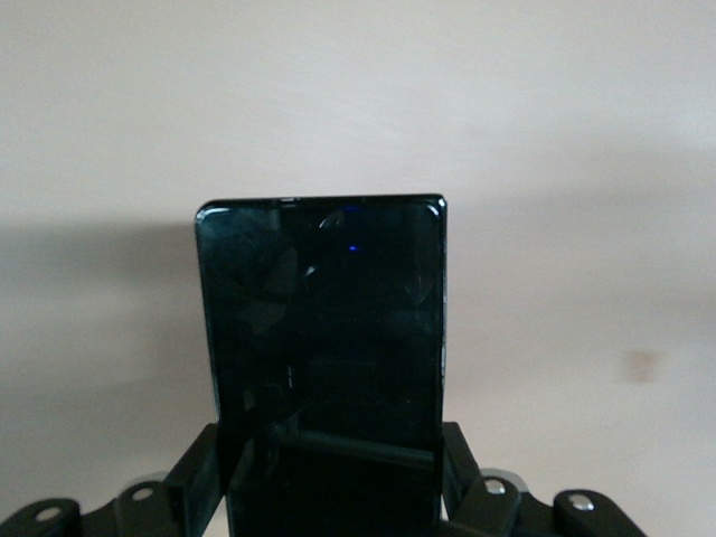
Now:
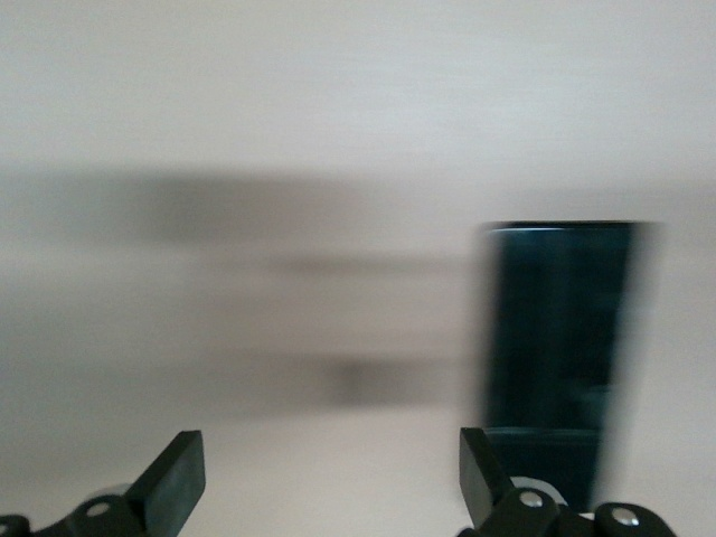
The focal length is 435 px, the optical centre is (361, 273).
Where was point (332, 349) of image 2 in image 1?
hidden
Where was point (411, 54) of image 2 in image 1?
[338, 151]
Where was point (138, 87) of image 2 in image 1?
[110, 198]
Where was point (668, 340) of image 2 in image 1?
[569, 348]
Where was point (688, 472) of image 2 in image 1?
[602, 452]
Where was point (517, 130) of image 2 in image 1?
hidden
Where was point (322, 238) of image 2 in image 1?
hidden
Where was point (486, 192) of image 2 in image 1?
hidden
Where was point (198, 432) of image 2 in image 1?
on the gripper
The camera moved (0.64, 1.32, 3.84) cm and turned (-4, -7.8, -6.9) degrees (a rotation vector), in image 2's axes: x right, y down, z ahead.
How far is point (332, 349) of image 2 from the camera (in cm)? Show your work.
Same point in image 1: hidden, so can't triangulate
Depth by eye ≈ 20.9 cm
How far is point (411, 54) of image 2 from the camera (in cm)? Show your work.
Same point in image 1: (338, 151)
Lens distortion: small
Without the rotation = (338, 151) rotated by (4, 7.8, 6.9) degrees = (414, 119)
Parallax in y = 119 - 54 = 65 px
Pixels from centre = 119 - 273 = -154 px
Depth = (focal length × move down - pixels from centre × move ahead) / parallax = (435 × 1.32 - (-154) × 3.84) / 65 = (574.2 - (-591.36)) / 65 = 1165.56 / 65 = 17.9 cm
